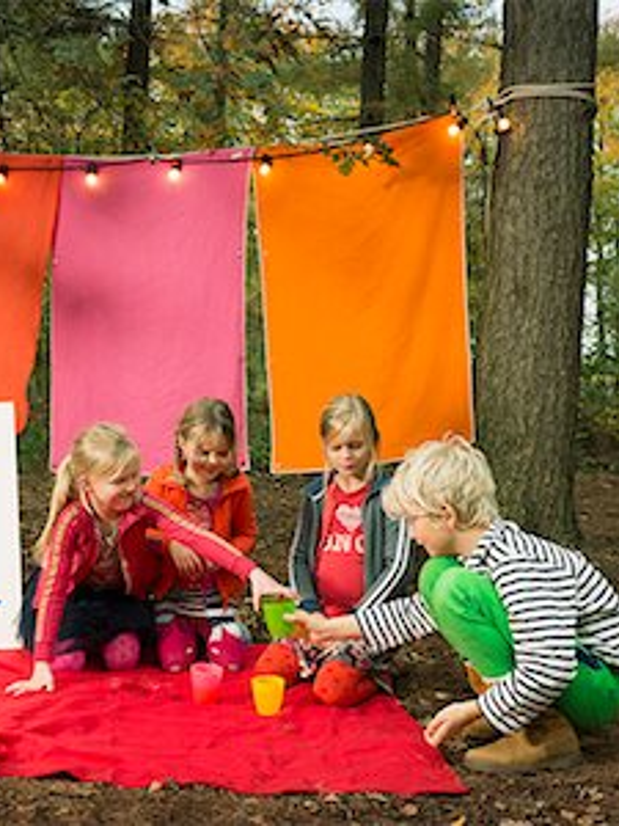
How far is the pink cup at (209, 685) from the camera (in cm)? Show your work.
Endpoints: (206, 662), (206, 703)
Actual size ≈ 11.8 cm
Size in pixels = 703 − 662 = 41 px
Focal length ≈ 1110 px
Distance from the camera = focal length × actual size ÷ size in pixels = 1110 × 11.8 ÷ 41 = 319.5 cm
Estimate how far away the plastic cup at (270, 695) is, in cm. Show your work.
Endpoints: (268, 674), (268, 717)
Actual size ≈ 12.1 cm
Size in pixels = 717 − 674 = 43 px
Distance from the camera = focal length × actual size ÷ size in pixels = 1110 × 12.1 ÷ 43 = 312.3 cm
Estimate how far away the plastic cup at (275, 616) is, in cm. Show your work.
Endpoints: (277, 597), (277, 640)
Actual size ≈ 13.2 cm
Size in pixels = 640 − 597 = 43 px
Distance from the camera = focal length × actual size ÷ size in pixels = 1110 × 13.2 ÷ 43 = 340.7 cm
